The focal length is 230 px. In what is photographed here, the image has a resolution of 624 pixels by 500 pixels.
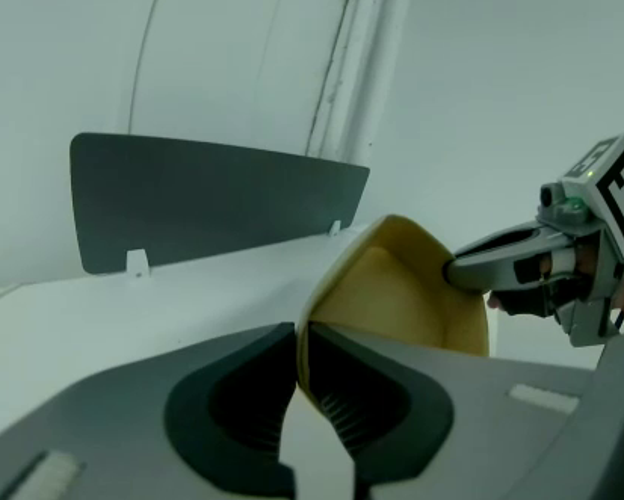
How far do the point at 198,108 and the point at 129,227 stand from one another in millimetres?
284

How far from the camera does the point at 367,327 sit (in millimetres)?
161

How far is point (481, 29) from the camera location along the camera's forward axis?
0.494 meters

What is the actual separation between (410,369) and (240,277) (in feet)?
1.429

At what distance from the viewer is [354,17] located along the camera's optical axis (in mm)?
453

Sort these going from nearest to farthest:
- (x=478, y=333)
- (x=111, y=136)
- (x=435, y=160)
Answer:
(x=478, y=333) < (x=111, y=136) < (x=435, y=160)

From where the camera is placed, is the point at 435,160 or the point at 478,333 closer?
the point at 478,333

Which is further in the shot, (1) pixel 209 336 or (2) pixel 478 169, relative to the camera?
(2) pixel 478 169

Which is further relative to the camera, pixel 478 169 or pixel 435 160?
pixel 435 160

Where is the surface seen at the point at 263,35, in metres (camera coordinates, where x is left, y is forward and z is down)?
(0.109, 0.383, -0.498)

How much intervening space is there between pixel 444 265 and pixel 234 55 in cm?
55.3

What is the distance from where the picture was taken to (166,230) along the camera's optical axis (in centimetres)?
36.9

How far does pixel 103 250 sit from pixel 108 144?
17.6 centimetres

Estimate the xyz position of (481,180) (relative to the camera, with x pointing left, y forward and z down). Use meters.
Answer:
(-0.604, 0.684, -0.224)

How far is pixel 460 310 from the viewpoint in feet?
0.593

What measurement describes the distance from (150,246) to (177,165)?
159 millimetres

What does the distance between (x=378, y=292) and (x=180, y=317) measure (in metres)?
0.311

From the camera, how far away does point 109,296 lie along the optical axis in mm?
302

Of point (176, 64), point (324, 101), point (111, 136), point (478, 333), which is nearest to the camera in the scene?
point (478, 333)

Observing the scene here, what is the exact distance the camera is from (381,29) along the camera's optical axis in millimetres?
597

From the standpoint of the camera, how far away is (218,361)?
0.070m

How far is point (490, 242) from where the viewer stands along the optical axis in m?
0.189

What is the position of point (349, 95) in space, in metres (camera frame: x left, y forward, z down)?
(-0.114, 0.553, -0.434)
